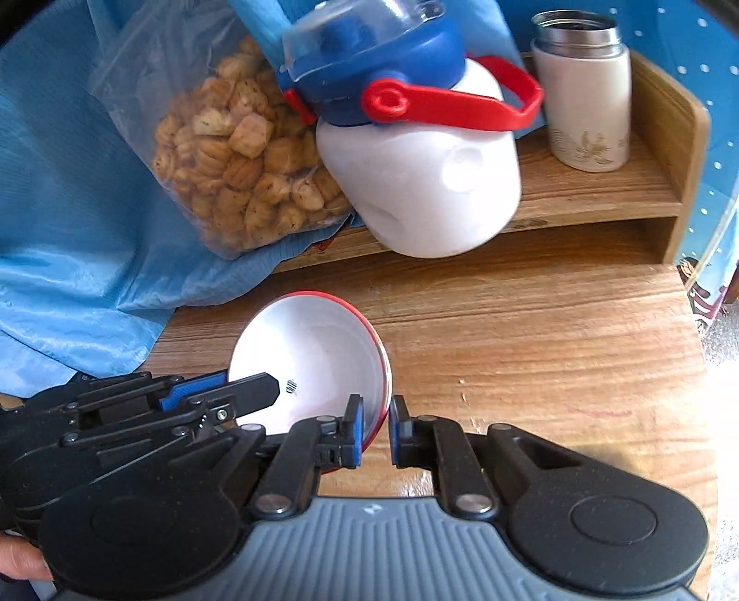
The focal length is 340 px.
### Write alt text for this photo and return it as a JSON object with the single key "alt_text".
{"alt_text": "A black gripper holds the rim of a white bowl over a wooden table, with a bag of brown snack pieces, a large bottle and a small flask behind it."}

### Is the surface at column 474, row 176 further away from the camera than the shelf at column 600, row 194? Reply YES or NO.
NO

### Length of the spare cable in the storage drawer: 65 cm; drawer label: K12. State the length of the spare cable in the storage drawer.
The spare cable in the storage drawer is 65 cm long.

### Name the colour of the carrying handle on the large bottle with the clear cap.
The handle is red.

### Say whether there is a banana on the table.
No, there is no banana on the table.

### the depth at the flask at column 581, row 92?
roughly 14.4 centimeters

